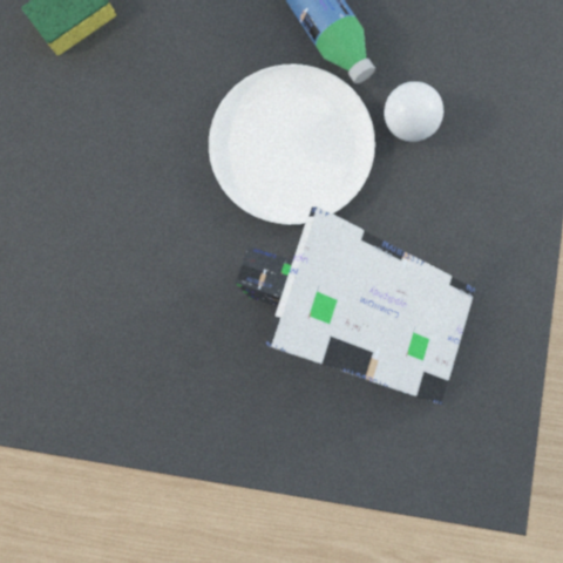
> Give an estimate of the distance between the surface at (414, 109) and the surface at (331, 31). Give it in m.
0.14 metres
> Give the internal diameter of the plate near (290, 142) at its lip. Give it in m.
0.20 metres
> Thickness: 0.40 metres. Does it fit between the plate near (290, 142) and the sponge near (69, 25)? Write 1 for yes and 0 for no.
0
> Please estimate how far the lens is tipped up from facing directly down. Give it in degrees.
9°
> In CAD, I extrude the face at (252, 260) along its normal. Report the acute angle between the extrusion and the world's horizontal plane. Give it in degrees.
90°
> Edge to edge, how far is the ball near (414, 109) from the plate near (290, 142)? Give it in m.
0.02 metres
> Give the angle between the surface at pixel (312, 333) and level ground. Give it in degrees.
39°
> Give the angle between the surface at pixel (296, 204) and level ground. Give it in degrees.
2°
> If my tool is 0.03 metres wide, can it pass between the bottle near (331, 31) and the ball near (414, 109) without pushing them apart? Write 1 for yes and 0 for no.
1
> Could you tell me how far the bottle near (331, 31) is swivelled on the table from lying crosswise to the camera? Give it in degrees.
59°
